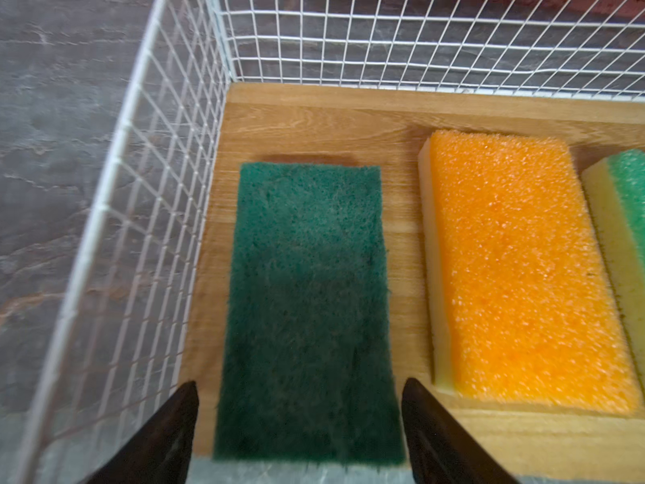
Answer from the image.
Prompt: For this image, determine the depth of point 351,182. [millimeters] Just the number.
Response: 134

Prompt: Which object, the orange sponge at 519,268 or point 259,425, has more distance to the camera?
Response: orange sponge at 519,268

Prompt: I want to know how far the dark green sponge at 305,293 is from the camera. [millimeters] Just the number.
Response: 117

Prompt: Point 303,218 or point 394,65, which one's closer?
Response: point 303,218

Prompt: How far does the camera sit from point 605,416 (millimeters)? Just the number.
Response: 130

